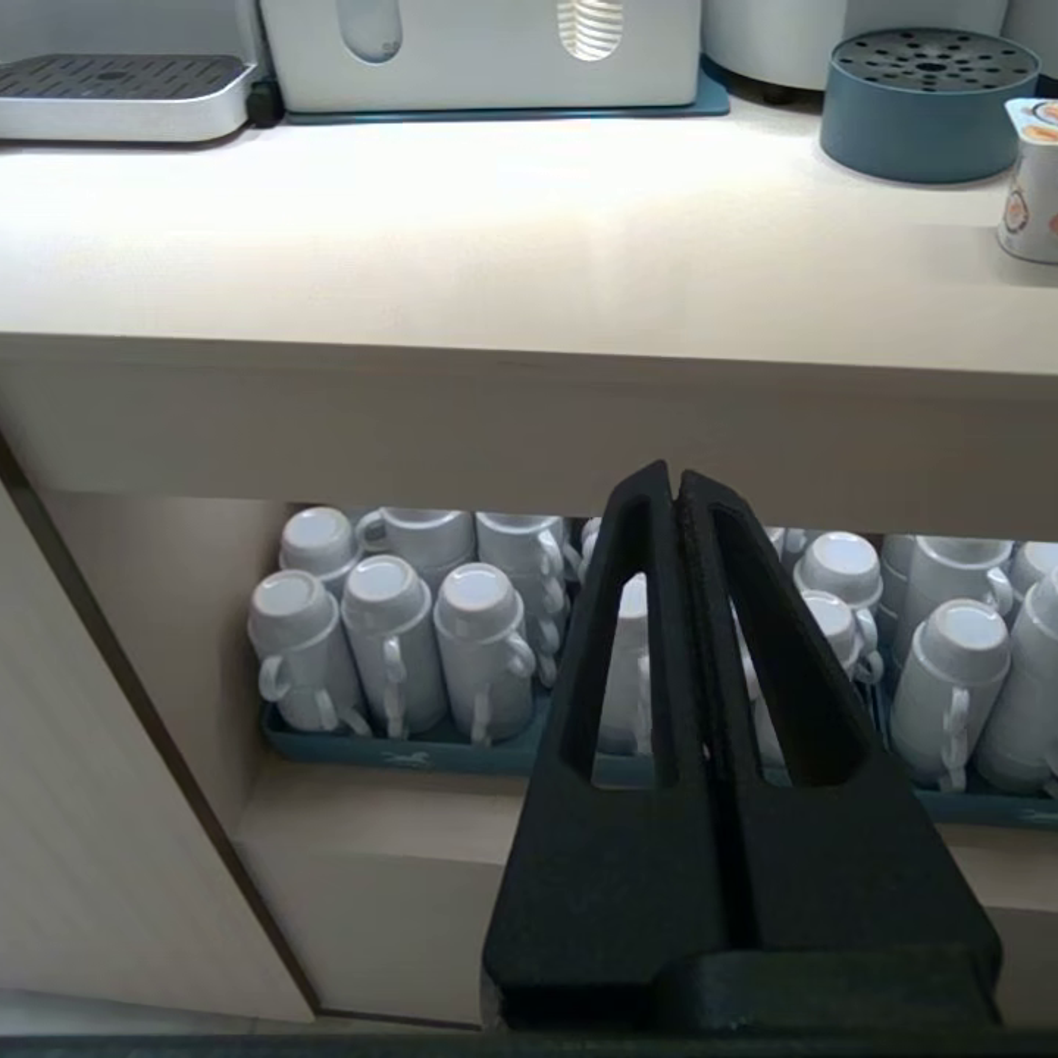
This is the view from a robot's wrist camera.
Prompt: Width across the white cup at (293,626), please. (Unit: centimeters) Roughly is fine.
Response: Something like 7 cm.

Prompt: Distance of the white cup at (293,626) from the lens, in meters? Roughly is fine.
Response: Its depth is about 0.75 m.

